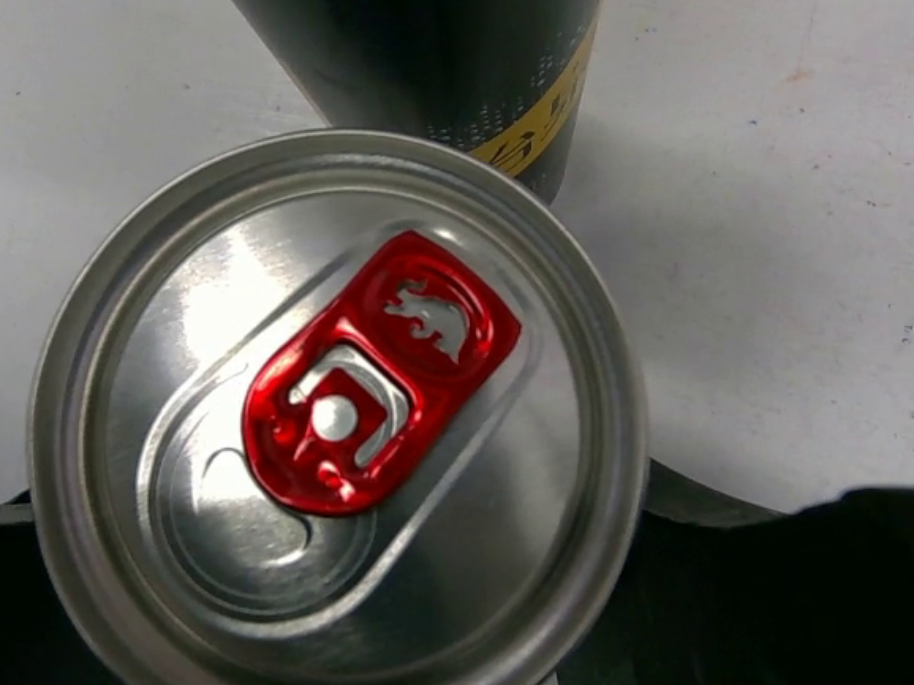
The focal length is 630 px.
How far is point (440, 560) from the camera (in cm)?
6.5
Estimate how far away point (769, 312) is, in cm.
17.4
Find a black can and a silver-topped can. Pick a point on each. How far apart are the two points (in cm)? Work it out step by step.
Black can: pixel (445, 37), depth ~ 7.3 cm
Silver-topped can: pixel (339, 448), depth ~ 6.7 cm
Difference across the image ~ 4.8 cm
Depth difference = 7.3 - 6.7 = 0.6 cm
Distance = sqrt(difference across the image**2 + depth difference**2) = sqrt(4.8**2 + 0.6**2) = 4.8 cm
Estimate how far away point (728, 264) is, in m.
0.177
